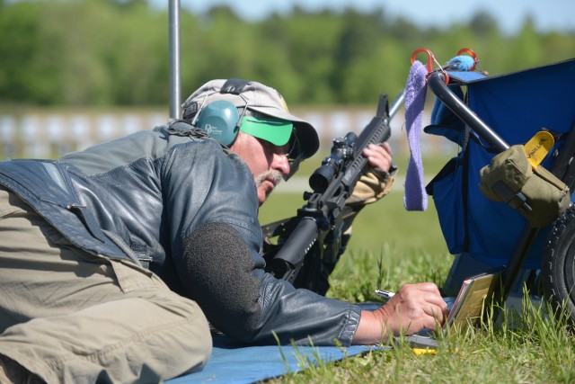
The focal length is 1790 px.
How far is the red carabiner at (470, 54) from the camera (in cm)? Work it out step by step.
Endpoints: (459, 50), (476, 68)
True size ≈ 12.0 cm
Apparent size = √((476 − 459)² + (68 − 50)²) = 25 px
Depth = focal length × true size / apparent size = 1790 × 12.0 / 25 = 859.2 cm
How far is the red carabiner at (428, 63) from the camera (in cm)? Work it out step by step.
Endpoints: (427, 49), (427, 73)
True size ≈ 10.7 cm
Apparent size = 73 − 49 = 24 px
Depth = focal length × true size / apparent size = 1790 × 10.7 / 24 = 798.0 cm
